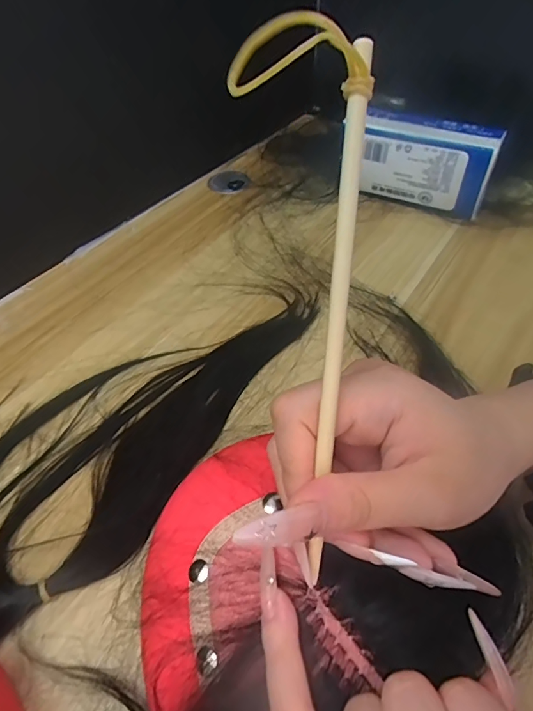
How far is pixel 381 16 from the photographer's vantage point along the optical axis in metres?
0.506

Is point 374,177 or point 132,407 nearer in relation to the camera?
point 132,407

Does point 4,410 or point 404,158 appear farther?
point 404,158

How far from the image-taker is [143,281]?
49.2 cm

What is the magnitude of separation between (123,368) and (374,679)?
317 millimetres

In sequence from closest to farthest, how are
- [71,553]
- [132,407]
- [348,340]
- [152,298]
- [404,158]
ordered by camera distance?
[71,553], [132,407], [348,340], [152,298], [404,158]

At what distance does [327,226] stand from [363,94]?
0.417 metres

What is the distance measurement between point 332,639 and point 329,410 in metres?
0.087

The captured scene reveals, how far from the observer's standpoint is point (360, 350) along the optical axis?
0.410m

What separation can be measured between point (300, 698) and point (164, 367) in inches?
11.71

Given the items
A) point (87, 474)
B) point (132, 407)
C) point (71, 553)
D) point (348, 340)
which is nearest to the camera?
point (71, 553)

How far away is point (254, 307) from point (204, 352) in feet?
0.233

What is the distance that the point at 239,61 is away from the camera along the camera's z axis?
0.455ft

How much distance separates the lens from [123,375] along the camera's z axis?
40.1cm

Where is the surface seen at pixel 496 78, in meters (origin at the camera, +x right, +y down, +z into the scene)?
(0.263, -0.316, 0.509)

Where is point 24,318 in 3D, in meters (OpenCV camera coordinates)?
(-0.246, -0.038, 0.453)

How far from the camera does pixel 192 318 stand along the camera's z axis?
445 millimetres

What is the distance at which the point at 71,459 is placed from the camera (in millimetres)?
347

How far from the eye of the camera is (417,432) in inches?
6.32

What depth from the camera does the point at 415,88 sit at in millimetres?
628

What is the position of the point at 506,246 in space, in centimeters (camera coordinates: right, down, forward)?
(27.7, -12.6, 51.5)

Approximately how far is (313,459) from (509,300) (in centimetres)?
40.0

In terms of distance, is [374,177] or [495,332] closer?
[495,332]
